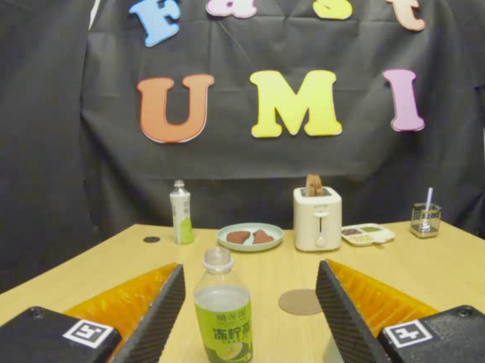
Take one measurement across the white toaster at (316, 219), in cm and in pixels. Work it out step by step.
Real size ≈ 12.3 cm
Edge pixels: (294, 219), (341, 219)
Apparent size = 341 - 294 = 47 px
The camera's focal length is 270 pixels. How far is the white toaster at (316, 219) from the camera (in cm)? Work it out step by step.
Depth = focal length * real size / apparent size = 270 * 12.3 / 47 = 70.7 cm
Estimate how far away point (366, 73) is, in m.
1.008
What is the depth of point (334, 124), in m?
1.002
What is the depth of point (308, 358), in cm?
26.7
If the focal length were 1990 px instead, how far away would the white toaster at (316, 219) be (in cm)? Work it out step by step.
Depth = focal length * real size / apparent size = 1990 * 12.3 / 47 = 520.8 cm
